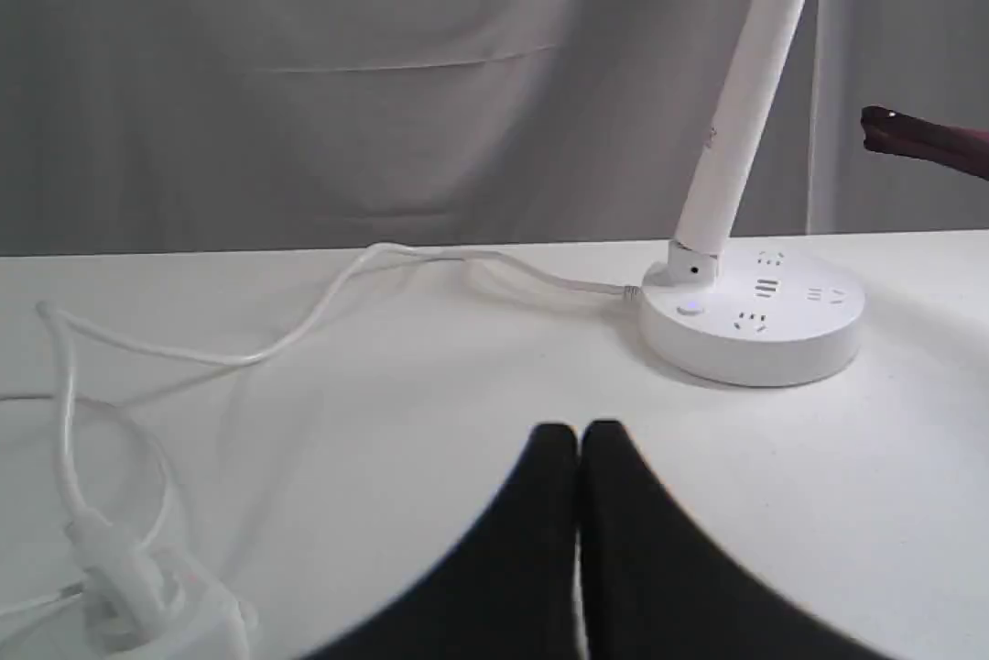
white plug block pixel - (129, 586)
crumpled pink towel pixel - Crumpled pink towel not visible
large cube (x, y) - Large cube not found
